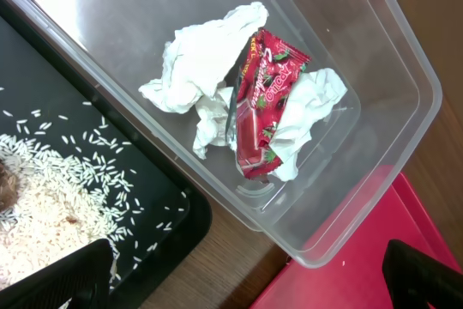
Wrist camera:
Input: In this camera frame, is the black tray at (21, 69) above or below where the gripper is pointing, i.e. should it move up or down? Use a full sentence.
Output: In the gripper's camera frame, the direction toward the black tray at (21, 69) is up.
Input: What's the distance between the gripper's fingertips and the red wrapper at (276, 63)? Use a full sentence.
Output: The separation between the fingertips and the red wrapper at (276, 63) measures 18.6 cm.
Input: Checking alignment with the black tray at (21, 69): does the arm go left or right? Use a full sentence.
Output: To reach the black tray at (21, 69), the hand has to go left.
